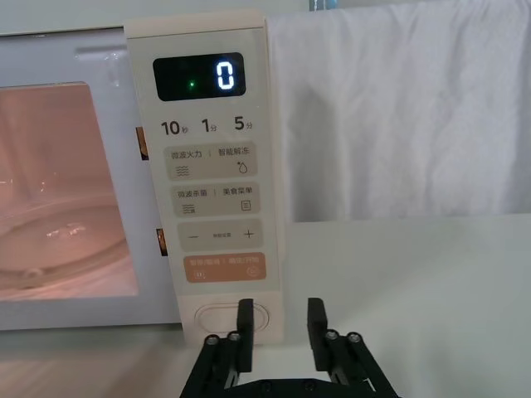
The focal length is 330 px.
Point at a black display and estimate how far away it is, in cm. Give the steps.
Position in the image: (212, 75)
Edges: (156, 80), (244, 73)
Span in the image = sqrt((244 - 156)**2 + (80 - 73)**2) = 88 px
Real span ~ 5.1 cm
Distance from the camera = focal length * real span / span in the image = 330 * 5.1 / 88 = 19.1 cm
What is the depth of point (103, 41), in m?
0.183
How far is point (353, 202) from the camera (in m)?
0.571
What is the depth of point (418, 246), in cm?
41.6
